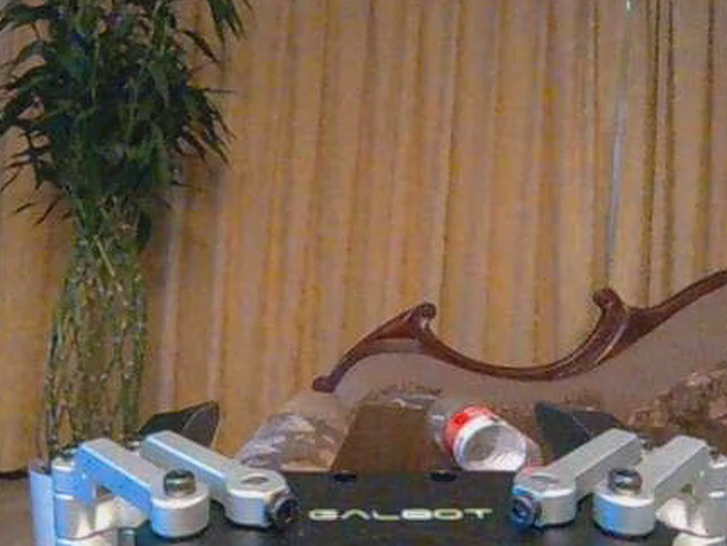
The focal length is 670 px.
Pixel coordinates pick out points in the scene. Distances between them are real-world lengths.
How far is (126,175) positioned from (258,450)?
3.419 ft

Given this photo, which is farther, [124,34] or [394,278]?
[394,278]

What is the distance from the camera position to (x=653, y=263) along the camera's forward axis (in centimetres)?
256.2

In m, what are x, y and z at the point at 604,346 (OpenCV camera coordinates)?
(0.743, 0.228, 2.081)

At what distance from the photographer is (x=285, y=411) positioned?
190.6 cm

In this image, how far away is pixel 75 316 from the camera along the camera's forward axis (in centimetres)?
205.9

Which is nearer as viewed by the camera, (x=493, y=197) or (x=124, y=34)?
(x=124, y=34)

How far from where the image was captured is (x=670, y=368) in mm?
1967

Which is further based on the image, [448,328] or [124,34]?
[448,328]

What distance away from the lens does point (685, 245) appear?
8.429 feet

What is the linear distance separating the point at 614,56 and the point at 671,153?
43.3 centimetres

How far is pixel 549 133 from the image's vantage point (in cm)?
258.3

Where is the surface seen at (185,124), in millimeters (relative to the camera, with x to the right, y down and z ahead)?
(-574, -479, 2122)

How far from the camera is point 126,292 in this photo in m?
2.106

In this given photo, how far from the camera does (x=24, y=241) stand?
271.0 centimetres

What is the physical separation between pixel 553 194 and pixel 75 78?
173.1 cm

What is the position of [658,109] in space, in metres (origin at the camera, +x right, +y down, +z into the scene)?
(1.131, -0.629, 2.566)

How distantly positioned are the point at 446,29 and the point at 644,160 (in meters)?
0.917

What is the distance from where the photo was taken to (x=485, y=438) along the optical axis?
66.2 centimetres

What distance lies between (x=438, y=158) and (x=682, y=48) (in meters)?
1.026

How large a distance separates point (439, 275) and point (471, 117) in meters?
0.630
